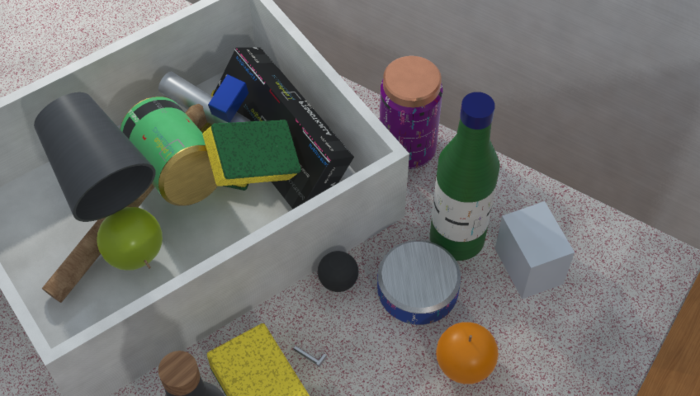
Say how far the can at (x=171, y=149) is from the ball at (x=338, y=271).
20.9 cm.
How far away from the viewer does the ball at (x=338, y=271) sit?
106.9 cm.
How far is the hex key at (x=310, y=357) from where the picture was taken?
105.6 cm.
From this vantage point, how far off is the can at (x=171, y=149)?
106.1 cm.
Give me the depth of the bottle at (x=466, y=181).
100.0 cm.
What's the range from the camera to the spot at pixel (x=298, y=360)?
105.9 cm.
